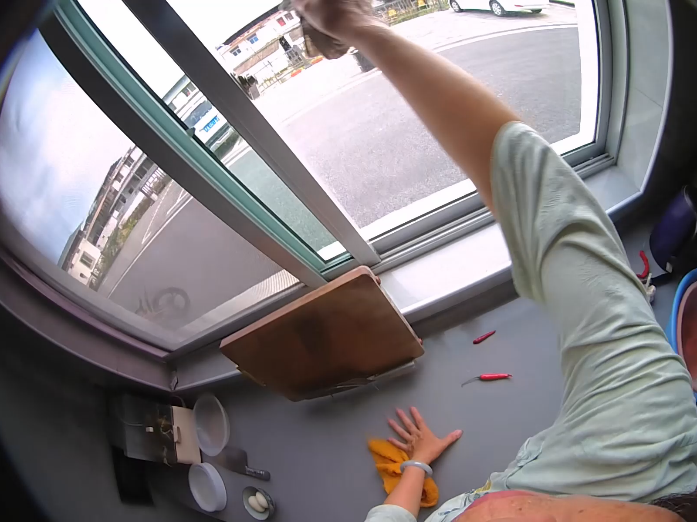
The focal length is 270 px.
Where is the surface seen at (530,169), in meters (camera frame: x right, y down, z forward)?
(0.123, -0.065, 0.147)

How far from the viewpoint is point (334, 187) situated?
2577 mm

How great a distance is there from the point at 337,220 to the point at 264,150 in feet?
0.657

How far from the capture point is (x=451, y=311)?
641 mm

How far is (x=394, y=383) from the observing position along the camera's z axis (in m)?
0.616

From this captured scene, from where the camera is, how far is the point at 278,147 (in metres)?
0.380

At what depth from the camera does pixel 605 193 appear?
1.624ft

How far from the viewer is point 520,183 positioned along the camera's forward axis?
0.509 ft

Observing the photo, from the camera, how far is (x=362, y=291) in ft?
1.515

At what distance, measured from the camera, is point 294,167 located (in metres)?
0.415

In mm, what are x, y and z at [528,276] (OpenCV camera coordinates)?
(143, 12, 181)

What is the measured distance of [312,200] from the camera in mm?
477

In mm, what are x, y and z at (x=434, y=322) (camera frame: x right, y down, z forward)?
(226, 165, 681)
